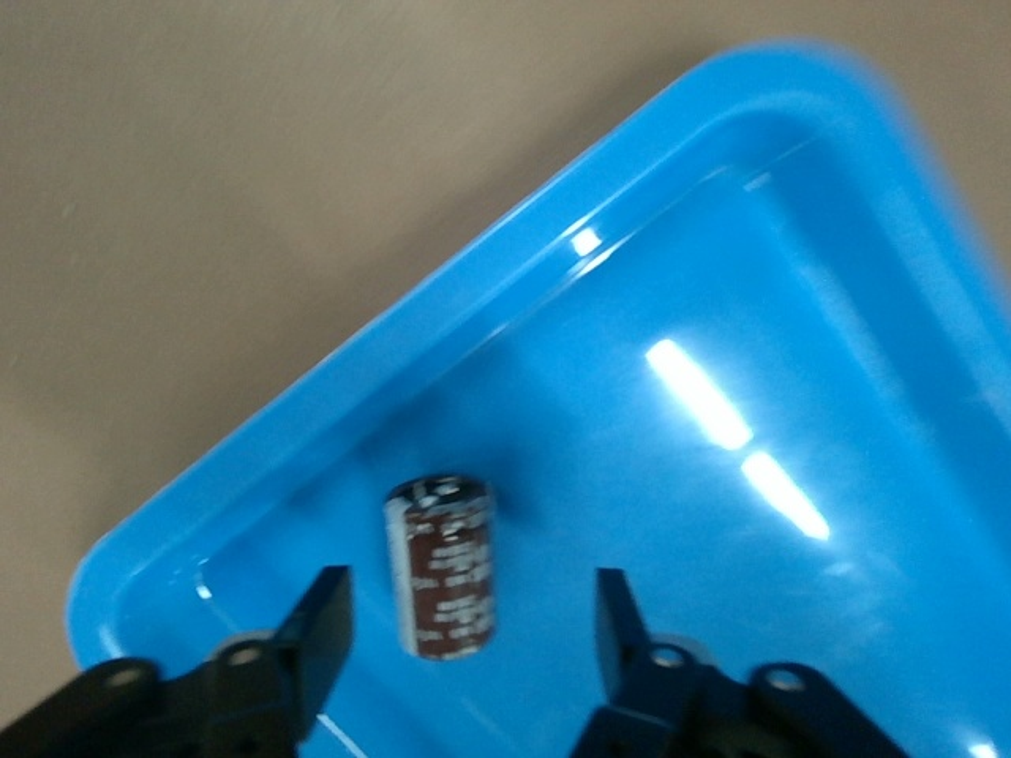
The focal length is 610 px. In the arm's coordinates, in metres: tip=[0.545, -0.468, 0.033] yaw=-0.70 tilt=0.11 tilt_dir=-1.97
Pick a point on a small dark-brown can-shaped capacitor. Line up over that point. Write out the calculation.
Small dark-brown can-shaped capacitor: pixel (436, 514)
Going straight down, the gripper lands at: (473, 593)
Error right in the image ≈ -0.010 m
Error up in the image ≈ 0.024 m
Image right, in the arm's axes = (cos(yaw), sin(yaw)) = (cos(-0.70), sin(-0.70)) = (0.765, -0.644)
Image up, in the arm's axes = (-sin(yaw), cos(yaw)) = (0.644, 0.765)
Move = error right * image right + error up * image up = -0.010 * (0.765, -0.644) + 0.024 * (0.644, 0.765) = (0.008, 0.025) m
New position = tip + move = (0.545, -0.468) + (0.008, 0.025) = (0.553, -0.443) m
Length of the move = sqrt(0.008^2 + 0.025^2) = 0.026 m
Lined up before moving (within 0.02 m)? 0.026 >= 0.02, so no
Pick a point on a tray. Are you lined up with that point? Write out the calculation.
Tray: pixel (717, 363)
Going straight down, the gripper lands at: (473, 593)
Error right in the image ≈ 0.075 m
Error up in the image ≈ 0.063 m
Image right, in the arm's axes = (cos(yaw), sin(yaw)) = (cos(-0.70), sin(-0.70)) = (0.765, -0.644)
Image up, in the arm's axes = (-sin(yaw), cos(yaw)) = (0.644, 0.765)
Move = error right * image right + error up * image up = 0.075 * (0.765, -0.644) + 0.063 * (0.644, 0.765) = (0.098, 0.000) m
New position = tip + move = (0.545, -0.468) + (0.098, 0.000) = (0.643, -0.468) m
Length of the move = sqrt(0.098^2 + 0.000^2) = 0.098 m
Lined up (within 0.02 m)? 0.098 >= 0.02, so no
